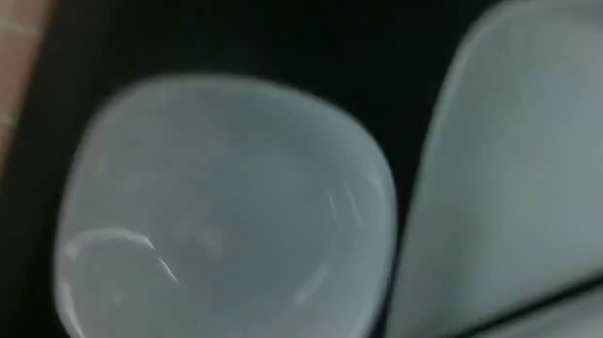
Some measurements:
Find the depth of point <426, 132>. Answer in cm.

33.8

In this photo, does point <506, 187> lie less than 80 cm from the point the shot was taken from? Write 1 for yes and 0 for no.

1

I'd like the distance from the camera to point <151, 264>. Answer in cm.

37.1

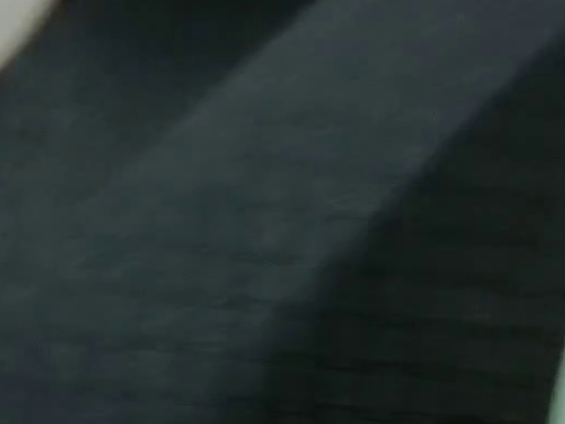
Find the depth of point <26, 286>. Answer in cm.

20.1

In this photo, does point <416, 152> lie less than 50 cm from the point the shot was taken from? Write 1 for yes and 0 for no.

1

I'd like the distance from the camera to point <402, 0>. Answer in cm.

23.1

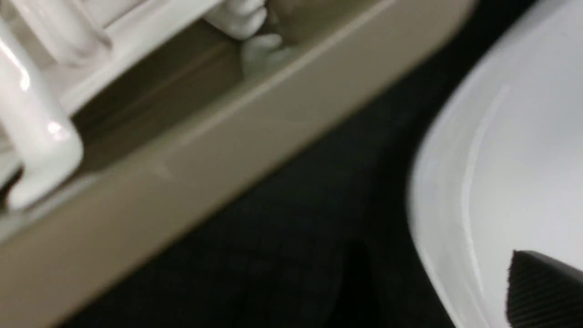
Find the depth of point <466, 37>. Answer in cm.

17.1

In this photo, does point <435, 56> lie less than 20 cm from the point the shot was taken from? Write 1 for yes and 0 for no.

1

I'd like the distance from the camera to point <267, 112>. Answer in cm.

6.3

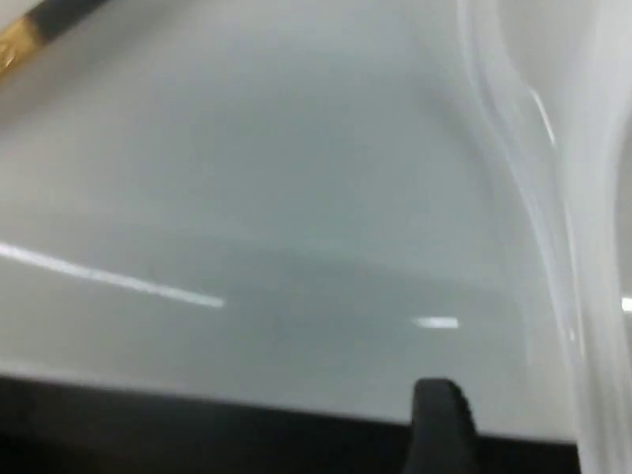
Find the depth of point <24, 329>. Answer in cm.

17.9

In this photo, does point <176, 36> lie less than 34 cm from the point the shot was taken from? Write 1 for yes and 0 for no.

1

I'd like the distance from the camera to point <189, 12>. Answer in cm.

15.6

